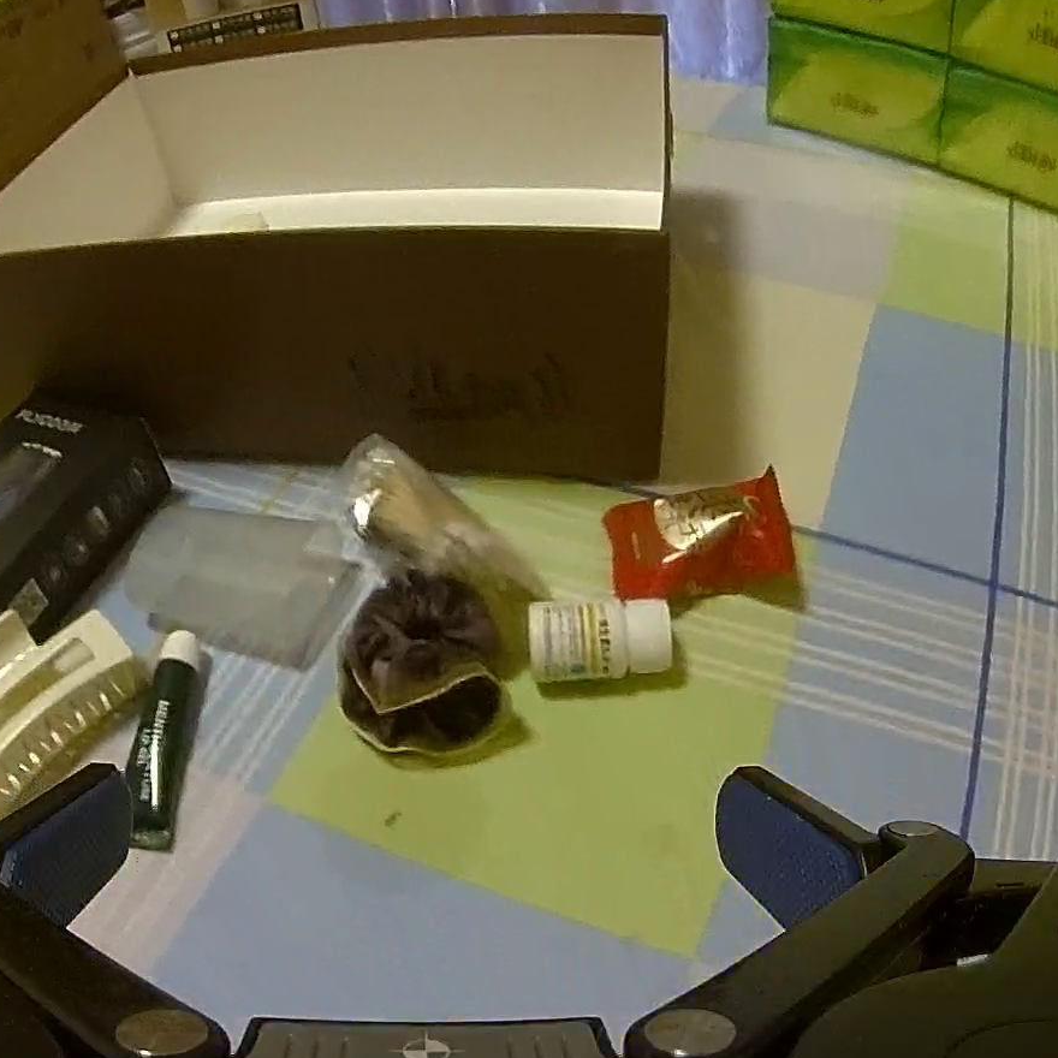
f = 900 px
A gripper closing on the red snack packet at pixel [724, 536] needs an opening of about 1.5 inches.
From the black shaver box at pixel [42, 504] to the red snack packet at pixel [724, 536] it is 10.3 inches.
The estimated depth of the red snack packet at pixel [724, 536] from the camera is 12.1 inches.
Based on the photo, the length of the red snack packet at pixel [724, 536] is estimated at 2.6 inches.
